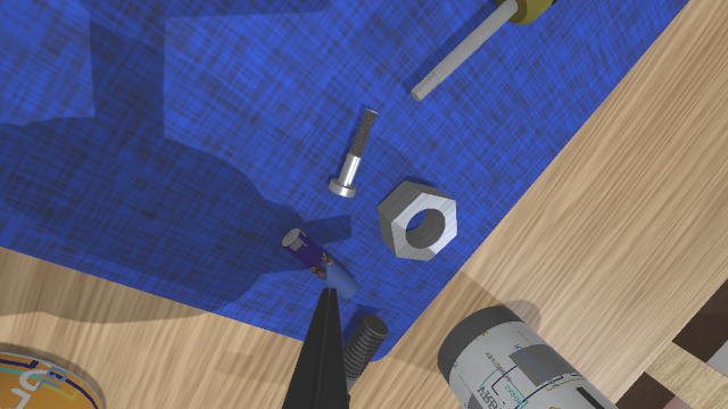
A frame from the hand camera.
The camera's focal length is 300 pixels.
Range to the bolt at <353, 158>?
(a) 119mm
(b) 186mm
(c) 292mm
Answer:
a
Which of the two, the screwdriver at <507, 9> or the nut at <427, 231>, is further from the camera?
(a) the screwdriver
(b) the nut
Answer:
b
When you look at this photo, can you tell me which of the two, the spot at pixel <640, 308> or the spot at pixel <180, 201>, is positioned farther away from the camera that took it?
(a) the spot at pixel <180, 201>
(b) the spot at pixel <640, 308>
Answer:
b
